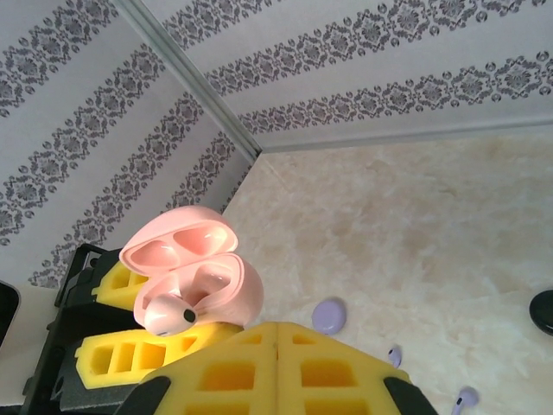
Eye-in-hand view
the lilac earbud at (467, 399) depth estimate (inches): 13.8
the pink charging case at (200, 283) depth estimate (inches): 4.9
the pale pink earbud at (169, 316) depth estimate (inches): 4.3
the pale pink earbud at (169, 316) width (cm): 1.7
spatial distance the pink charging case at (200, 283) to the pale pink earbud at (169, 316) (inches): 0.7
